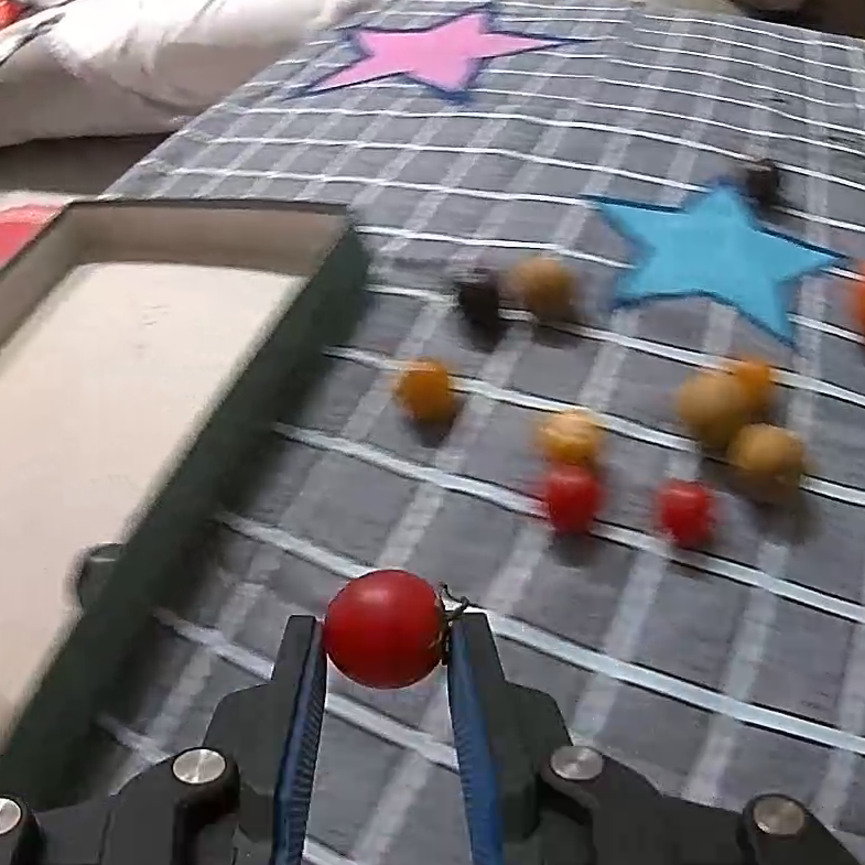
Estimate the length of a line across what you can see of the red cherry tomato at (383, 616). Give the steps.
True span: about 2.1 cm
Edges: (383, 569), (383, 688)
Span in the image = 688 - 569 = 119 px
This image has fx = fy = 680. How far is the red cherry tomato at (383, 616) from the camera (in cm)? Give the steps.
Depth = focal length * true span / span in the image = 680 * 2.1 / 119 = 12.0 cm
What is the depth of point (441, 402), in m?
0.243
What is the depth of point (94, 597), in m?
0.195
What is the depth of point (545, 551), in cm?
21.1
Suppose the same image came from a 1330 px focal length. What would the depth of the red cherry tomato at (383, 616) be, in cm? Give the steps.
Depth = focal length * true span / span in the image = 1330 * 2.1 / 119 = 23.5 cm
